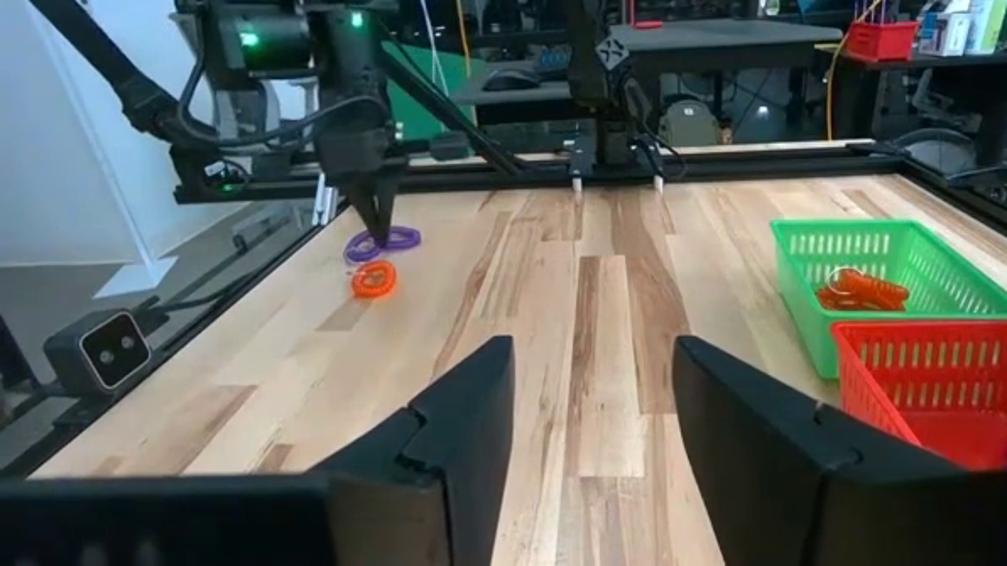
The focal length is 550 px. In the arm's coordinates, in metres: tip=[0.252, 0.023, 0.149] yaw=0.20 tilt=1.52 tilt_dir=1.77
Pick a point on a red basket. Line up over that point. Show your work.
Red basket: pixel (943, 380)
Going straight down, the gripper lands: below the image
Gap right in the image ≈ 0.208 m
Gap up in the image ≈ 0.166 m
Image right, in the arm's axes = (cos(yaw), sin(yaw)) = (cos(0.20), sin(0.20)) = (0.980, 0.199)
Image up, in the arm's axes = (-sin(yaw), cos(yaw)) = (-0.199, 0.980)
Move = gap right × image right + gap up × image up = 0.208 × (0.980, 0.199) + 0.166 × (-0.199, 0.980) = (0.171, 0.204) m
Goal = tip + move = (0.252, 0.023) + (0.171, 0.204) = (0.423, 0.227) m
Distance to move = √(0.171² + 0.204²) = 0.266 m
Lined up before the move (within 0.02 m)? 0.266 ≥ 0.02, so no
